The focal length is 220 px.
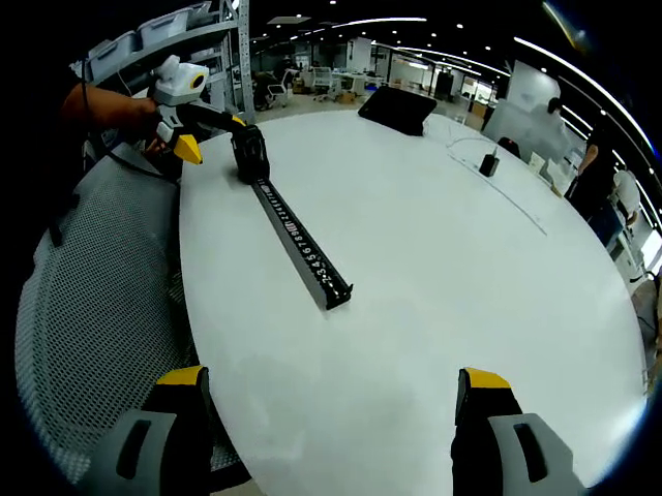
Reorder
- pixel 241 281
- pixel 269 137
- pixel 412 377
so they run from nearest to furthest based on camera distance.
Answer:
pixel 412 377 < pixel 241 281 < pixel 269 137

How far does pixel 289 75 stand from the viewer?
10.486 feet

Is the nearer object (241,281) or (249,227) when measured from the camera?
(241,281)

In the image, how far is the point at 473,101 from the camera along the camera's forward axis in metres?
3.411

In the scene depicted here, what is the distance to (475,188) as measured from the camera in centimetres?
34.4

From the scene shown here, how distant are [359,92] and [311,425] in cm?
475.0

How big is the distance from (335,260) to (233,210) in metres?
0.165

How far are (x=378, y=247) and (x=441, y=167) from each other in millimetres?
282

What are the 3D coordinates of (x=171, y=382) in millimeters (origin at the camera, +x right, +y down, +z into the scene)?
(-86, 64, 79)

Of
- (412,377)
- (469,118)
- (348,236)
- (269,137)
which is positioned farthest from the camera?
(469,118)

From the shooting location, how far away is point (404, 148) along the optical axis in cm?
42.3

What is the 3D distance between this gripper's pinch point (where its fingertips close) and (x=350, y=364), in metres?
0.043

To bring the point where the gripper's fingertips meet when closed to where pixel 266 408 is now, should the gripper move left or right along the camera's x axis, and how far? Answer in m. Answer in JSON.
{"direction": "left", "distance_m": 0.055}

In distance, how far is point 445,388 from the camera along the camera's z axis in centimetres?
14.7

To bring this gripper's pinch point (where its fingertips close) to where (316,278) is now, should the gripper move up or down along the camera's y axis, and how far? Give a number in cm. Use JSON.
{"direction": "up", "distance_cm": 4.7}

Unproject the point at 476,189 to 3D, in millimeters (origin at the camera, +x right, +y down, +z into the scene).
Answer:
(278, -140, 343)

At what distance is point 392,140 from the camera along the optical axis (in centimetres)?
45.1

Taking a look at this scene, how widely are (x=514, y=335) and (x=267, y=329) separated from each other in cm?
26.0

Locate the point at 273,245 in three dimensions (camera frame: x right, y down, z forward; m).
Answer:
(-0.066, -0.018, 0.236)

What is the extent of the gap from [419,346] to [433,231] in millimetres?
153

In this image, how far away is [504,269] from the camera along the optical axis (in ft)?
0.745

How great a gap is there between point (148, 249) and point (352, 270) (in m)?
0.256

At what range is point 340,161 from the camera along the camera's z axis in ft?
1.178

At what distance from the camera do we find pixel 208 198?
29.4 centimetres

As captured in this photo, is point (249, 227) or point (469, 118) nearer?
point (249, 227)

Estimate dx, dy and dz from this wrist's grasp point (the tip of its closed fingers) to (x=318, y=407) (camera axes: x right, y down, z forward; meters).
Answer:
(-0.015, 0.049, 0.014)

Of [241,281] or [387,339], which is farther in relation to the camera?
[241,281]
